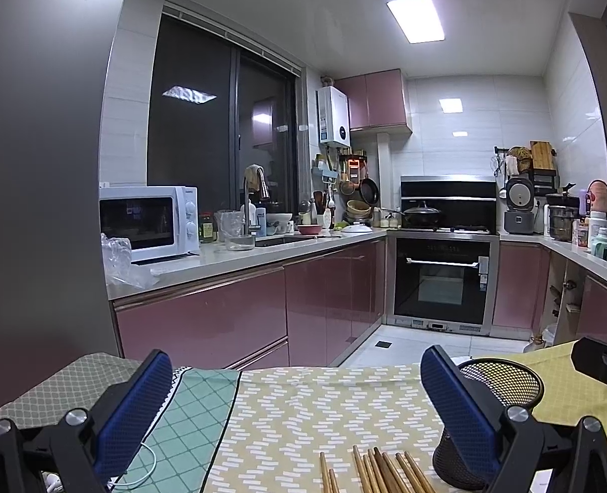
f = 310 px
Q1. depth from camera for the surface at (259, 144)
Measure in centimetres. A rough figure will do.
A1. 213cm

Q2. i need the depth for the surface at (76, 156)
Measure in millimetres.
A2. 467mm

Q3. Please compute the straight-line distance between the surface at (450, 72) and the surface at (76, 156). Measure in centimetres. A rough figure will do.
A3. 304cm

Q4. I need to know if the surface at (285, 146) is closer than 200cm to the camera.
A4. no

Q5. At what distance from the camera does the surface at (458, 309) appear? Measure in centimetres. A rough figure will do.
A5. 216cm

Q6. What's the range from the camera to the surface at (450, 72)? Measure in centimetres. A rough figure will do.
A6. 237cm

